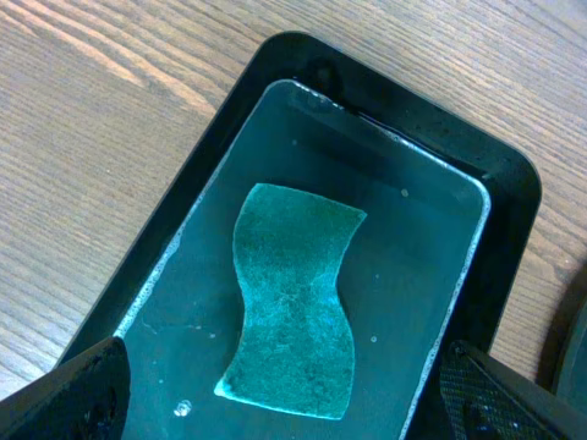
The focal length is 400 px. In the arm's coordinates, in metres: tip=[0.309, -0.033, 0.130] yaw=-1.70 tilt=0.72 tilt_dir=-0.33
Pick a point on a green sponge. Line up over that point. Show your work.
Green sponge: pixel (290, 304)
Spot straight below the gripper: (247, 338)
Offset right in the picture ≈ 0.021 m
Offset up in the picture ≈ 0.017 m
Picture right, in the arm's axes = (cos(yaw), sin(yaw)) = (cos(-1.70), sin(-1.70)) = (-0.129, -0.992)
Picture up, in the arm's axes = (-sin(yaw), cos(yaw)) = (0.992, -0.129)
Move = offset right × picture right + offset up × picture up = 0.021 × (-0.129, -0.992) + 0.017 × (0.992, -0.129) = (0.014, -0.023) m
Goal = tip + move = (0.309, -0.033) + (0.014, -0.023) = (0.323, -0.056) m
Length of the move = √(0.014² + (-0.023)²) = 0.027 m
Lined up before the move (within 0.02 m)? 0.027 ≥ 0.02, so no
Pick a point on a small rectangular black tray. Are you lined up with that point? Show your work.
Small rectangular black tray: pixel (510, 183)
Spot straight below the gripper: (247, 338)
Offset right in the picture ≈ 0.162 m
Offset up in the picture ≈ 0.092 m
Picture right, in the arm's axes = (cos(yaw), sin(yaw)) = (cos(-1.70), sin(-1.70)) = (-0.129, -0.992)
Picture up, in the arm's axes = (-sin(yaw), cos(yaw)) = (0.992, -0.129)
Move = offset right × picture right + offset up × picture up = 0.162 × (-0.129, -0.992) + 0.092 × (0.992, -0.129) = (0.070, -0.173) m
Goal = tip + move = (0.309, -0.033) + (0.070, -0.173) = (0.379, -0.206) m
Length of the move = √(0.070² + (-0.173)²) = 0.187 m
Lined up (within 0.02 m)? 0.187 ≥ 0.02, so no
